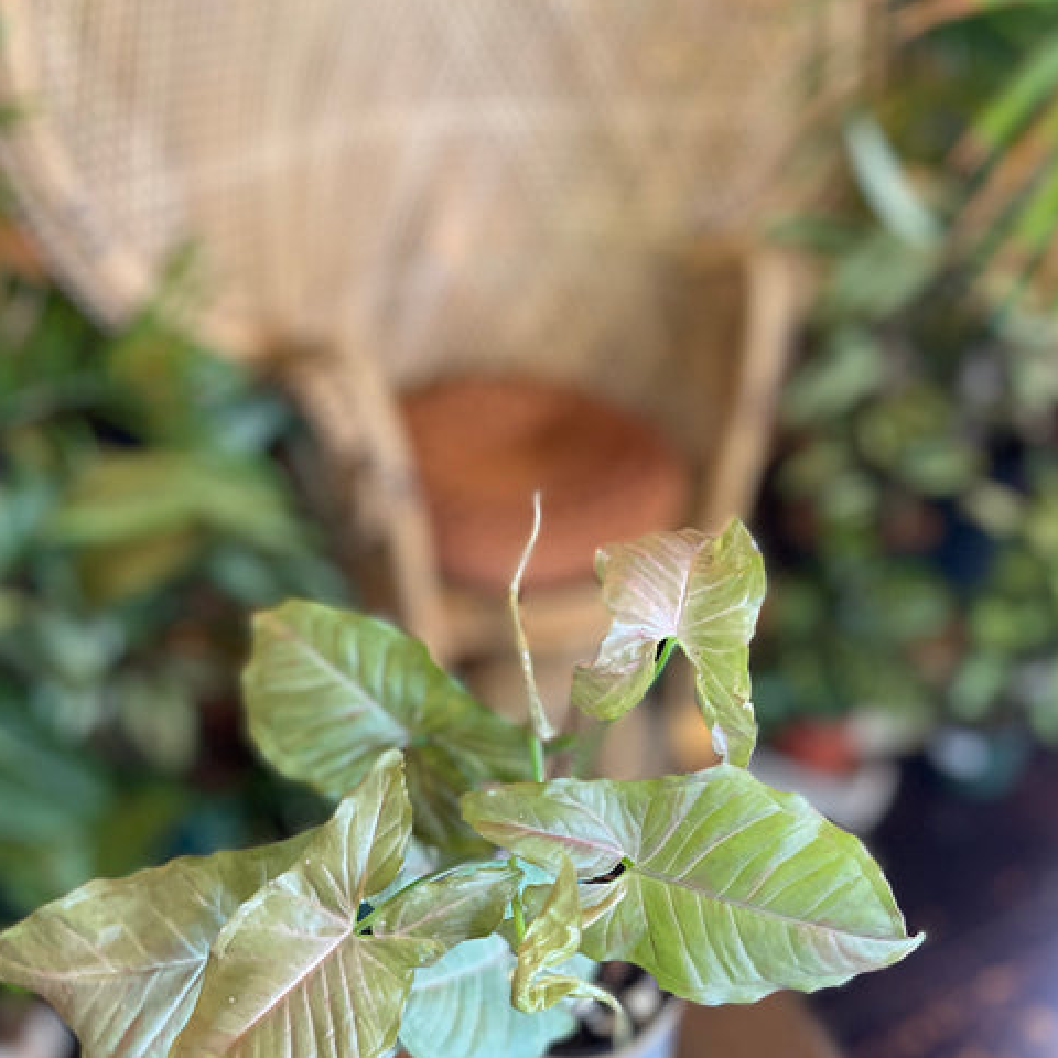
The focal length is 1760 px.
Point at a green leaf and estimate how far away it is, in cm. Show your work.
Location: (708, 880)
Opposite edges: (466, 805), (915, 942)
Apparent span = sqrt((915 - 466)^2 + (942 - 805)^2) = 469 px
Real span: about 18.1 cm
Distance = focal length * real span / apparent span = 1760 * 18.1 / 469 = 67.9 cm
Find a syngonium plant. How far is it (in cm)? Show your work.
Location: (461, 867)
Opposite edges: (5, 979), (805, 801)
Apparent span = sqrt((805 - 5)^2 + (979 - 801)^2) = 820 px
Real span: about 31.6 cm
Distance = focal length * real span / apparent span = 1760 * 31.6 / 820 = 67.8 cm
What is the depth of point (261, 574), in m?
1.360
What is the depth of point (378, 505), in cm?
133.9
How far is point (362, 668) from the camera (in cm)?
76.7
